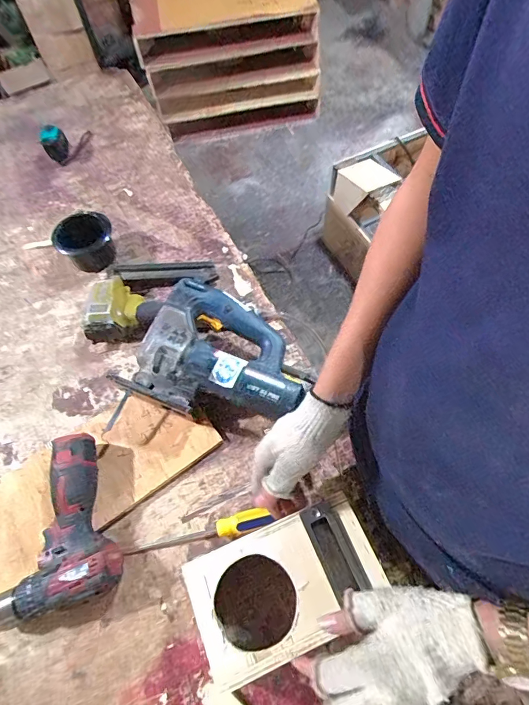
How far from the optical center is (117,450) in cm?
59.6

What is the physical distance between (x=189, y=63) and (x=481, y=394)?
84.93 inches

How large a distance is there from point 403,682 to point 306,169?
195.8 cm

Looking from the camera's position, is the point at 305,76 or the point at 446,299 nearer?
the point at 446,299

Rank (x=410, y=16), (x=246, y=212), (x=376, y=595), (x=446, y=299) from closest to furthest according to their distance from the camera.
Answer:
(x=446, y=299)
(x=376, y=595)
(x=246, y=212)
(x=410, y=16)

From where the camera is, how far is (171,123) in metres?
2.080

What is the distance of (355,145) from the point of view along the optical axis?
6.417ft

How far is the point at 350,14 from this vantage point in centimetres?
220.5

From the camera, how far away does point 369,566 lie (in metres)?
0.439

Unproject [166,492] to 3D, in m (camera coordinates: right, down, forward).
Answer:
(-0.139, 0.198, 0.574)

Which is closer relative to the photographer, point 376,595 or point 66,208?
point 376,595

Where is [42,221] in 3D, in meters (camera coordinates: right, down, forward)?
(-0.469, -0.277, 0.861)

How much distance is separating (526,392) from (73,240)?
737mm

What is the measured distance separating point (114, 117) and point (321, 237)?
3.200ft

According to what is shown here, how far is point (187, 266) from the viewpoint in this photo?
0.739 m

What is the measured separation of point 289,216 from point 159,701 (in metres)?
1.713

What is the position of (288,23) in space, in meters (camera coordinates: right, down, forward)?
(0.101, -1.386, 1.715)

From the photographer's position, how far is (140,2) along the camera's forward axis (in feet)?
5.686

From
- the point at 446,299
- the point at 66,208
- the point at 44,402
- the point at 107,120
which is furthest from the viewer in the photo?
the point at 107,120

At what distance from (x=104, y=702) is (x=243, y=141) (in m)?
2.149

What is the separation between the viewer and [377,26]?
218.9 centimetres

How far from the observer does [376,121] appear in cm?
201.0
